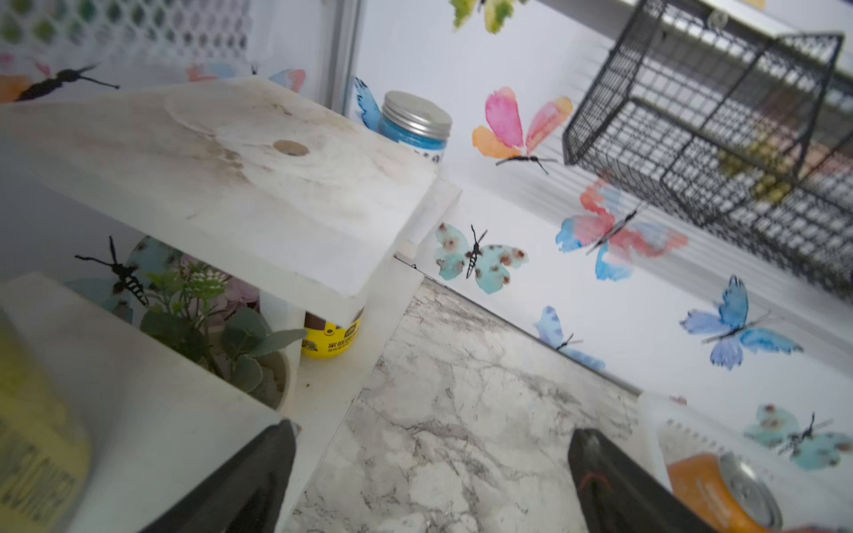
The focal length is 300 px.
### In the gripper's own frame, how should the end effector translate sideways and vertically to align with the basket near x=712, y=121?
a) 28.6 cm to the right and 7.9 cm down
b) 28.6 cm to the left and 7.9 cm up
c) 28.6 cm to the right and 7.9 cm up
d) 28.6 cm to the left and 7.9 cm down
c

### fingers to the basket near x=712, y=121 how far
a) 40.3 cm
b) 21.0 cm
a

